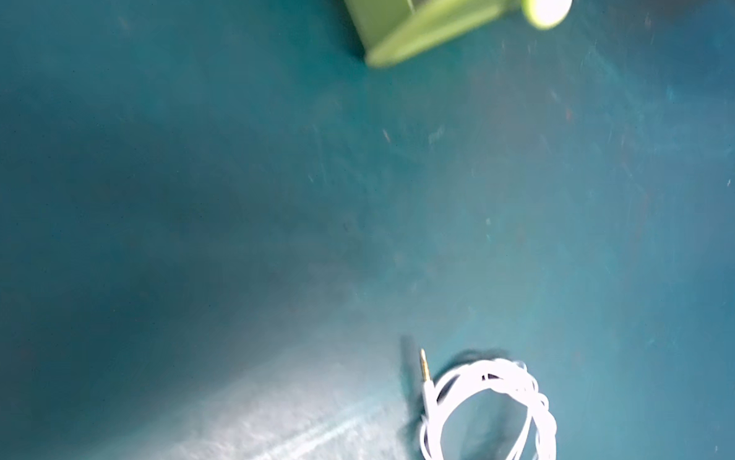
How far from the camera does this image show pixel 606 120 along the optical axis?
27.2 cm

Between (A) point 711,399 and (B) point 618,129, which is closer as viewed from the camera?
(B) point 618,129

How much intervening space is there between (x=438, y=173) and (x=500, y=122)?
53 mm

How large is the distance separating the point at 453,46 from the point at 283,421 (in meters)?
0.183

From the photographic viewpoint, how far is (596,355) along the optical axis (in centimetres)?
25.5

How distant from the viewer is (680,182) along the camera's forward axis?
0.316m

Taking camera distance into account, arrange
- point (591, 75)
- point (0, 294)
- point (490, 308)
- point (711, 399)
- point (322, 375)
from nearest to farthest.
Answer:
point (0, 294) → point (322, 375) → point (490, 308) → point (591, 75) → point (711, 399)

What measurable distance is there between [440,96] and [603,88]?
143 mm

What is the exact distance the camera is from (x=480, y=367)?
20.5 centimetres

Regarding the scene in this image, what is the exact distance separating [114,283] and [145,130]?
1.93 inches

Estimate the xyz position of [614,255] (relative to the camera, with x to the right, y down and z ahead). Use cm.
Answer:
(16.9, 1.7, 27.0)

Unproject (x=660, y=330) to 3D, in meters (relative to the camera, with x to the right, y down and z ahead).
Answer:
(0.220, 0.071, 0.293)

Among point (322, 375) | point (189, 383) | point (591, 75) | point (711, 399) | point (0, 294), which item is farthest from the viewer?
point (711, 399)

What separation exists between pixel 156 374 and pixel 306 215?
0.244ft

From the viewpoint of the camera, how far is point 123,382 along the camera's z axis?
14.2 cm

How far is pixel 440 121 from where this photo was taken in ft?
0.679

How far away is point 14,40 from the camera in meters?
0.135

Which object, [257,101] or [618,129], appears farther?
[618,129]

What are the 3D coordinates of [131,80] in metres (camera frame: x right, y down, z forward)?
(-0.079, -0.047, 0.148)

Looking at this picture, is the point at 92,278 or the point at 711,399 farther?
the point at 711,399

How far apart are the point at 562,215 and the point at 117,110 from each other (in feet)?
0.749

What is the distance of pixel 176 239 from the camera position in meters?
0.152

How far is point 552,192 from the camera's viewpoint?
244 millimetres
